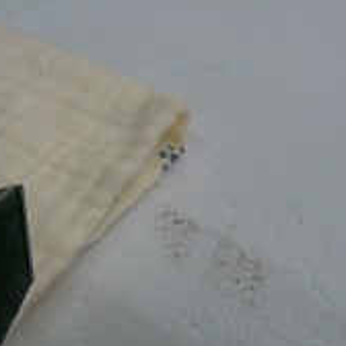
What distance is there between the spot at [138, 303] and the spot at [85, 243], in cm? 3.2
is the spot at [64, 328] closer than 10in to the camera Yes.
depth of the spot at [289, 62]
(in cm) 26.0
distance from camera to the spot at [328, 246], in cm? 17.4
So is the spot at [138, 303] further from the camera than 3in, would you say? Yes.
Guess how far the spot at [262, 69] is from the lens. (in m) 0.254
